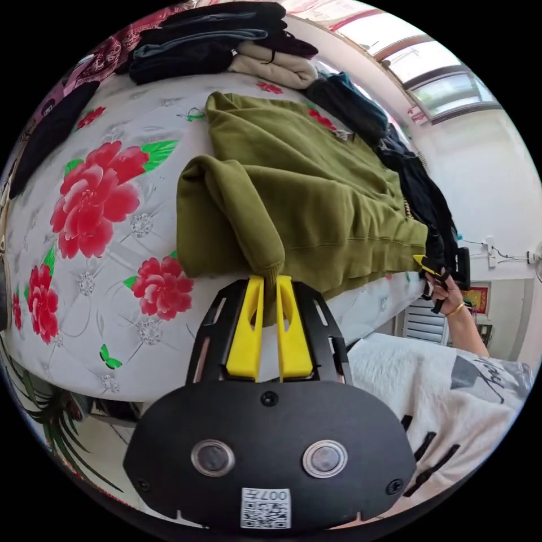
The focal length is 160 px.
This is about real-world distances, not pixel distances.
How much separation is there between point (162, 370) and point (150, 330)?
0.176 ft

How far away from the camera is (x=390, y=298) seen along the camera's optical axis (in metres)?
0.360

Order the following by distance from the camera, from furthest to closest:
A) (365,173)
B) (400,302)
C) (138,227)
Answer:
(400,302)
(365,173)
(138,227)

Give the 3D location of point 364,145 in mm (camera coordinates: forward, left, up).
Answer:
(361, -302, 425)

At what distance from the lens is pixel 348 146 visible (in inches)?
12.29

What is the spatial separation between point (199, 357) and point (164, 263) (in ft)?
0.502

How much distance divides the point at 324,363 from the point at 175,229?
0.682 feet

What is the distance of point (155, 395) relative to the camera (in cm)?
14.4

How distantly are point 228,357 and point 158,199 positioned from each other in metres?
0.212

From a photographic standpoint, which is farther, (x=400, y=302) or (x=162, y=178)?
(x=400, y=302)

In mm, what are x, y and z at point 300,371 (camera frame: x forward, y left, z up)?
(61, -12, -41)

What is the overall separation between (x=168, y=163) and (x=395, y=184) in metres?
0.627

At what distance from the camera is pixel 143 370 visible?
0.457ft

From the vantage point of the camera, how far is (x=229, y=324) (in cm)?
7.9

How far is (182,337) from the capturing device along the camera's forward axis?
0.547ft

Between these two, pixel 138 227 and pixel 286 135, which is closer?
pixel 138 227

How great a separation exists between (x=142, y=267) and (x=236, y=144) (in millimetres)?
205

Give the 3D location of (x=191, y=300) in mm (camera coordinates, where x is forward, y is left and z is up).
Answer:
(178, 98, -30)

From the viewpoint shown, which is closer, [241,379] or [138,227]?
[241,379]

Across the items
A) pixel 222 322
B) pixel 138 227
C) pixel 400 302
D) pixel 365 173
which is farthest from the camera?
pixel 400 302

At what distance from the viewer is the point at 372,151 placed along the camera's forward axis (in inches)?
15.09

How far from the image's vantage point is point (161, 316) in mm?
160

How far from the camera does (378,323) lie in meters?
0.331
